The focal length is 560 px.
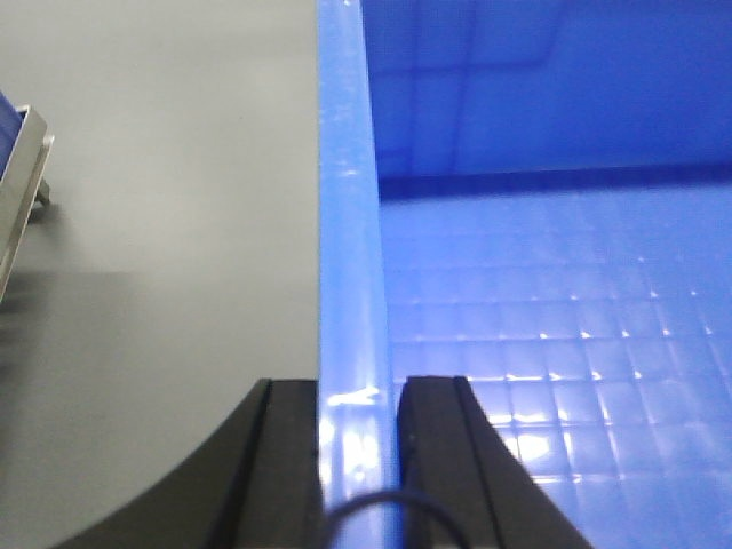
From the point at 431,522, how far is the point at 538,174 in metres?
0.300

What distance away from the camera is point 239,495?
0.079m

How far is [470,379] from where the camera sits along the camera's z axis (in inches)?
10.88

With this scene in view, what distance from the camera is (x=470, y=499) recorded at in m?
0.079

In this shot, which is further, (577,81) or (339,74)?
(577,81)

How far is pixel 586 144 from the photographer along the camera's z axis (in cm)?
33.8

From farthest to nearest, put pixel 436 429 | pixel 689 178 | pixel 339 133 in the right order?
pixel 689 178
pixel 339 133
pixel 436 429

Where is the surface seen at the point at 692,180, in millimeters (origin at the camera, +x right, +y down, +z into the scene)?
(210, -43, 351)

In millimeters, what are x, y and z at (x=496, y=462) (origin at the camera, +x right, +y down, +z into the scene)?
(22, 32, 86)

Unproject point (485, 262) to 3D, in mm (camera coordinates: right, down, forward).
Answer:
(75, 7, 318)

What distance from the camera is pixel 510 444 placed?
0.285 metres

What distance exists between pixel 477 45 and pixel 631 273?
0.497 ft

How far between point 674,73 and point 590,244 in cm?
9.7

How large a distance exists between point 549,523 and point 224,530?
0.135 ft

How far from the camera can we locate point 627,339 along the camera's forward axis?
0.288 metres

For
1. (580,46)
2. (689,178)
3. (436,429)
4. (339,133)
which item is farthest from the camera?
(689,178)

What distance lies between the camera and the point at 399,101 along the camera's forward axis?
0.983 ft

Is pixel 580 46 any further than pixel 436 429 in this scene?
Yes

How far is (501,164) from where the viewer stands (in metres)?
0.346

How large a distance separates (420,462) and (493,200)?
0.272 metres

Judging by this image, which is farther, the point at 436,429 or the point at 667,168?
the point at 667,168

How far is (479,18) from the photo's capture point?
0.266 meters
